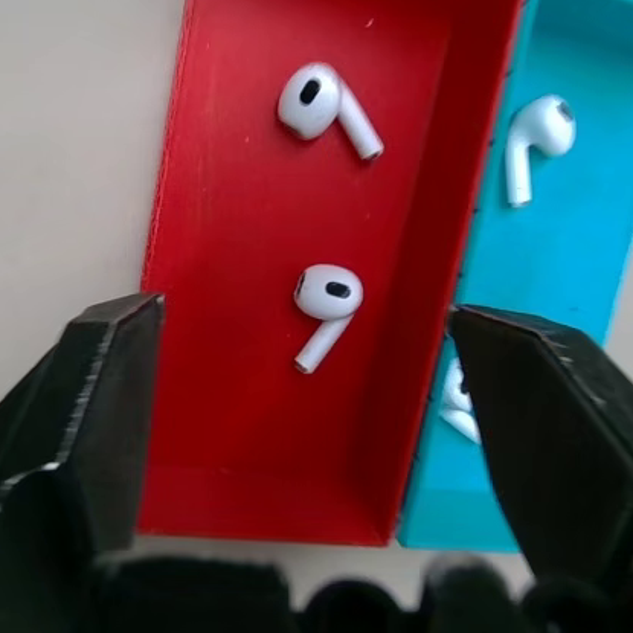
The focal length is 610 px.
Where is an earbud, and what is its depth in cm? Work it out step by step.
Location: (314, 98)
Opposite edges: (290, 78), (372, 160)
Size in the image = sqrt((372 - 290)^2 + (160 - 78)^2) = 116 px
Physical size ≈ 3.1 cm
Depth = focal length * physical size / size in the image = 610 * 3.1 / 116 = 16.3 cm
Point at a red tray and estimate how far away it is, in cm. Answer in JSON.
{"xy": [267, 450], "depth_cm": 17.7}
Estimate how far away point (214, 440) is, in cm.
17.4
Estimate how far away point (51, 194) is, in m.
0.156
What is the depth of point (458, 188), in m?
0.151
